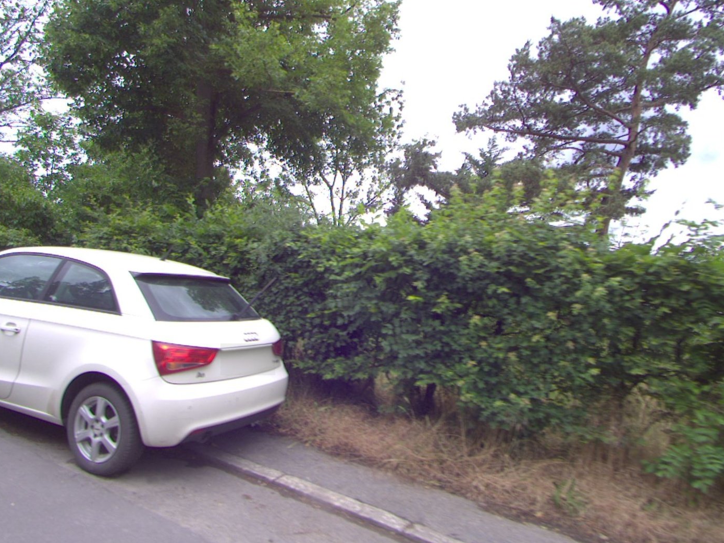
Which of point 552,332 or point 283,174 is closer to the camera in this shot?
point 552,332

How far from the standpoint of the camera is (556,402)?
527 centimetres

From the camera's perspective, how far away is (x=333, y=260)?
4.66 metres

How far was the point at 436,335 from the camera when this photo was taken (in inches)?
167

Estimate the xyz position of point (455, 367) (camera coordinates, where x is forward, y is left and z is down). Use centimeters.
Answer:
(412, -75, 75)

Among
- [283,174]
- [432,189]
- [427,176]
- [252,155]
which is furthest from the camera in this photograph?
[283,174]

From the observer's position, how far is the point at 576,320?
3720mm

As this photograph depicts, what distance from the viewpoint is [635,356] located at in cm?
376

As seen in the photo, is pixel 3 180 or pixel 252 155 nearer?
pixel 3 180

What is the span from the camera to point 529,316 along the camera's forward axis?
12.9ft

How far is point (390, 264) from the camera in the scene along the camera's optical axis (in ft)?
14.6

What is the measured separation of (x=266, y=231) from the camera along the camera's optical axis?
5.37m

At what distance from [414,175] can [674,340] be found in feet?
29.0

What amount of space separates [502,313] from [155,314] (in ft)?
8.41

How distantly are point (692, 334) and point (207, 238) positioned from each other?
4.59m

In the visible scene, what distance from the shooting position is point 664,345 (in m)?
3.49

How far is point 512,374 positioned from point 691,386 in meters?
1.34

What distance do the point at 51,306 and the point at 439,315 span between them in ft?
9.68

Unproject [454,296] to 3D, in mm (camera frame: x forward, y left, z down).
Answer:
(4209, -759, 198)

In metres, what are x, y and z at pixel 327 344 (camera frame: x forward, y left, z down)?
(4.95, 0.34, 0.68)

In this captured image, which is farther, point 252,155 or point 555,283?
point 252,155

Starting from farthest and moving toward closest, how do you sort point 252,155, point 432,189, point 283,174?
point 283,174 > point 252,155 > point 432,189

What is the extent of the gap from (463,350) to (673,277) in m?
1.55
